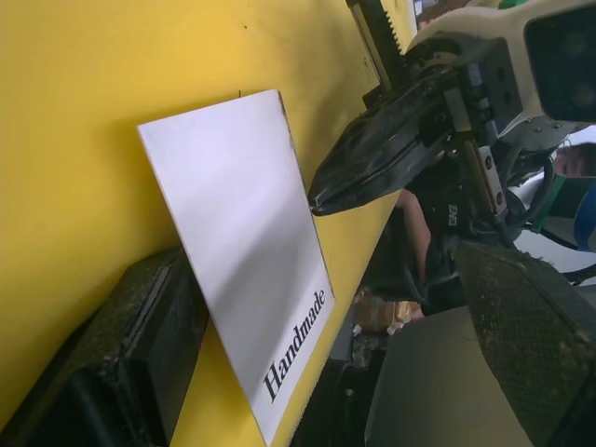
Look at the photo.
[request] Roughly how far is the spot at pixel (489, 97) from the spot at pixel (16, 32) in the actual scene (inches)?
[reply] About 5.6 in
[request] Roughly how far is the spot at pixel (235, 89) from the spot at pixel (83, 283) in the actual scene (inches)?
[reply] About 2.6 in
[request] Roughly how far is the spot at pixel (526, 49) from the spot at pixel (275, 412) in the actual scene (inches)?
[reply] About 6.1 in
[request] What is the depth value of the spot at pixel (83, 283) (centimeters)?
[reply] About 6.9 cm
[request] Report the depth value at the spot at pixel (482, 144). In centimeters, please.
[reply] About 14.3 cm
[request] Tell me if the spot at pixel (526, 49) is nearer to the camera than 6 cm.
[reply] No
